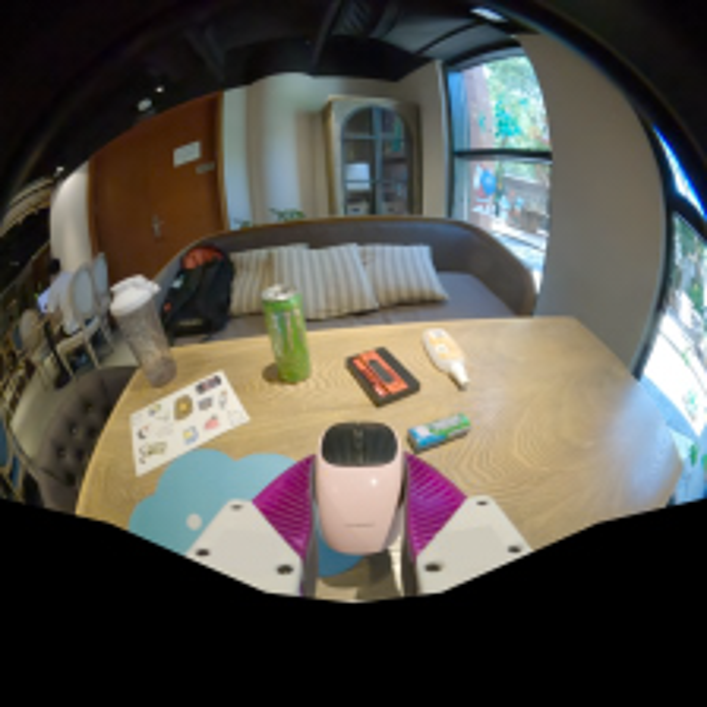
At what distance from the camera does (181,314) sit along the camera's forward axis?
42.02 inches

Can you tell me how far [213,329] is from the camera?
3.475 ft

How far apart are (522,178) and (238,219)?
8.345 feet

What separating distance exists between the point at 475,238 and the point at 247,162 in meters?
2.272

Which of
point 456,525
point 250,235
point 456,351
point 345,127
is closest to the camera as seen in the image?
point 456,525

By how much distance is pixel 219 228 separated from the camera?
8.013 ft

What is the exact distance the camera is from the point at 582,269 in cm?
83.5

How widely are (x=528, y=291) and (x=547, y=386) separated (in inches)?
31.22

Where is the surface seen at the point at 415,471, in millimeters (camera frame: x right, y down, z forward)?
(30, 59, 126)

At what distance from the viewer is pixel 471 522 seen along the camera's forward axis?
8.0cm

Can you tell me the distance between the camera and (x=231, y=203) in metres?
2.283

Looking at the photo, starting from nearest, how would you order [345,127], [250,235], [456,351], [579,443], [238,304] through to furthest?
[579,443] < [456,351] < [238,304] < [250,235] < [345,127]

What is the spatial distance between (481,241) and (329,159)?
1.650m

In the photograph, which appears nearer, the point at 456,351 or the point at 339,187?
the point at 456,351

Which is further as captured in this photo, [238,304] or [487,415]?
[238,304]

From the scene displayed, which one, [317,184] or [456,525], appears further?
[317,184]

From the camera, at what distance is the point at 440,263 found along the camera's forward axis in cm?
140.0

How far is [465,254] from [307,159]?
188.9 centimetres

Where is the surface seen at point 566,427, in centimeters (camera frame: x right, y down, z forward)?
(33.5, 11.8, 32.5)

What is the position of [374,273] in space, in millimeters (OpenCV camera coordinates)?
(90, -357, 1202)

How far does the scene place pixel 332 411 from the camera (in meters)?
0.393

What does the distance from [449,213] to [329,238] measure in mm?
1280

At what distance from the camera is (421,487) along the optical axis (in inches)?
4.34
